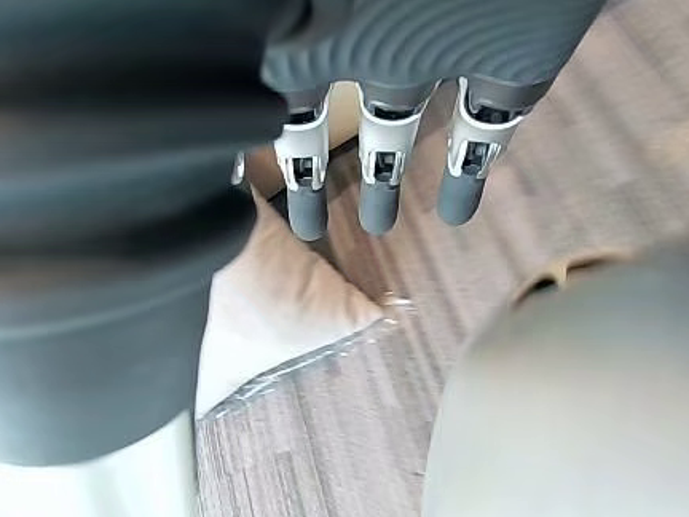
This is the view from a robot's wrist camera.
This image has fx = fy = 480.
Can you tell how far the point seen at (283, 308) is from the camera? I need it in centimetres.
Answer: 69.9
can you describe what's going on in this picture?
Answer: a robot hand with grey-tipped fingers is reaching in from the top of the view. below it there's a pale, pointed item with clear plastic along its edge, lying over a brownish floor. big blurry shapes close to the camera block parts of both sides.
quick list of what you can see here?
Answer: robot fingers, pale item in clear plastic, floor
I need to know which is nearer the camera, pixel (605, 61) or pixel (10, 203).
Answer: pixel (10, 203)
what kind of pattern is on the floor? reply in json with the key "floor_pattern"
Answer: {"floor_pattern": "wood-grain streaks"}
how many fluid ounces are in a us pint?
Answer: 16 fluid ounces
Does pixel (512, 474) or pixel (503, 130) sit farther from the camera?
Answer: pixel (503, 130)
